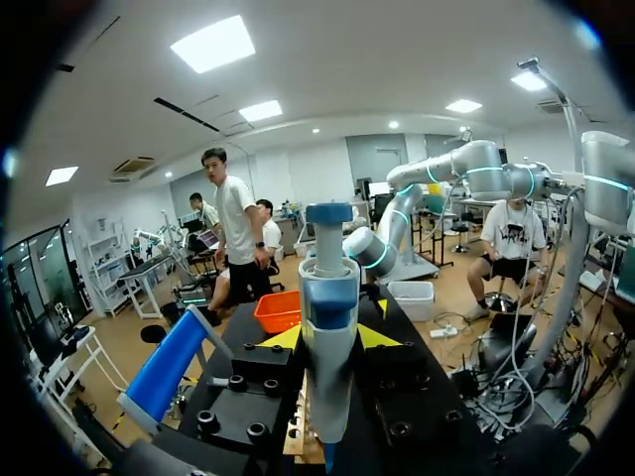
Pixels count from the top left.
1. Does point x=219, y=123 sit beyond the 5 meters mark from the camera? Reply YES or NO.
NO
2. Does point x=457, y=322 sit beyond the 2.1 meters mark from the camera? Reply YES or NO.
NO
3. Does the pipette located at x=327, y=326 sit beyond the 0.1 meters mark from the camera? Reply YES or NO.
NO
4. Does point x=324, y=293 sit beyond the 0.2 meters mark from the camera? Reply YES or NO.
NO
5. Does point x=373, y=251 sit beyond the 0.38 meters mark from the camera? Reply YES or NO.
YES
